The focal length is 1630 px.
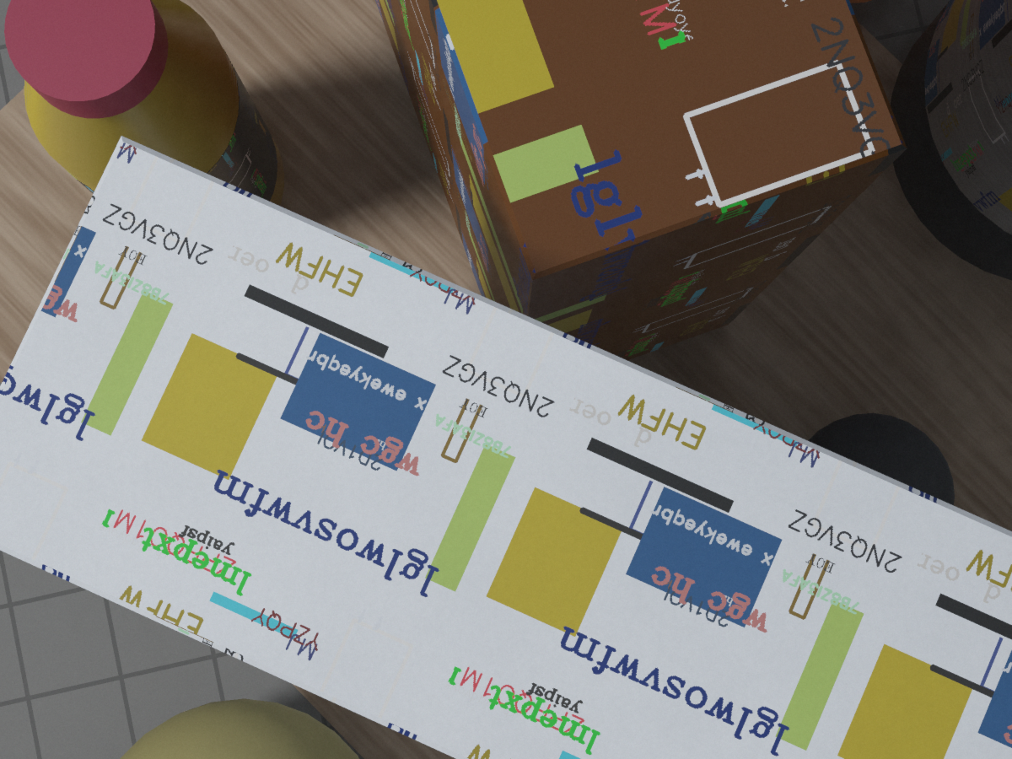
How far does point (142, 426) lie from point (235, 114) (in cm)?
16.5

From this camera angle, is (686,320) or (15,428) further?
(686,320)

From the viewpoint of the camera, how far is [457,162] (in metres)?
0.342

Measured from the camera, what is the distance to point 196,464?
0.740 ft

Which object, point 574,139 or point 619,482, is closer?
point 619,482

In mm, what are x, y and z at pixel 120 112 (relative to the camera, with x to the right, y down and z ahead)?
(-79, -55, 336)

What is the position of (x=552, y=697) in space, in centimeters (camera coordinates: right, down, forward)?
(0.6, 4.3, 22.2)

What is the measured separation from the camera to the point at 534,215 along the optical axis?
0.253 m

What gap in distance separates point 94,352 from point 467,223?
17.3 centimetres

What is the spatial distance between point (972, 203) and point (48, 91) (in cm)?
23.1

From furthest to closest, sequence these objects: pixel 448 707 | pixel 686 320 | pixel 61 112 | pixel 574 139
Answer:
pixel 686 320 > pixel 61 112 > pixel 574 139 > pixel 448 707

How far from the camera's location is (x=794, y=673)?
223mm

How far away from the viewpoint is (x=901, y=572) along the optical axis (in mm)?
224

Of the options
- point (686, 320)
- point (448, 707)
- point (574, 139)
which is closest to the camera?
point (448, 707)

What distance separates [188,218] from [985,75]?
21.6 cm

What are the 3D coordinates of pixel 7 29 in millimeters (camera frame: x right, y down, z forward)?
(-99, -70, 325)

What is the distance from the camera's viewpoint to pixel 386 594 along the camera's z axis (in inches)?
8.81

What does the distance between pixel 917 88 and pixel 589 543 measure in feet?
0.813

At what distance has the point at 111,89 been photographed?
324mm

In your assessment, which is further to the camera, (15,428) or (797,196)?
(797,196)

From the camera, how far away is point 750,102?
10.05 inches

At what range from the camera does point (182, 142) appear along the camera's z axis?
35.8 centimetres

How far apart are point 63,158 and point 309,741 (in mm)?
149
